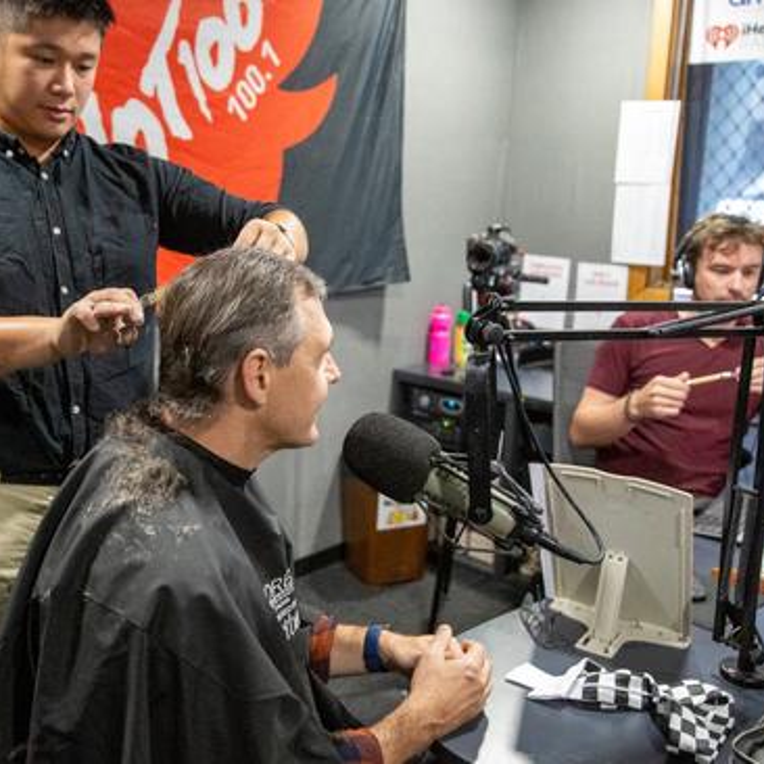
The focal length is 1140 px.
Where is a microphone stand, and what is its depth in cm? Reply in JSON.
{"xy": [739, 497], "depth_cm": 151.4}
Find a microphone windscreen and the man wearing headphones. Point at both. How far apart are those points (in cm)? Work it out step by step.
Microphone windscreen: pixel (389, 456), depth ~ 145.7 cm
Man wearing headphones: pixel (664, 374), depth ~ 256.3 cm
Offset in the image plane ~ 67.9 cm
Depth offset = 256.3 - 145.7 = 110.6 cm
Distance = sqrt(offset in the image plane**2 + depth offset**2) = sqrt(67.9**2 + 110.6**2) = 129.8 cm
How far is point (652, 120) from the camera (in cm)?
369.7
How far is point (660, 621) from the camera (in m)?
1.660
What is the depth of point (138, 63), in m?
2.777
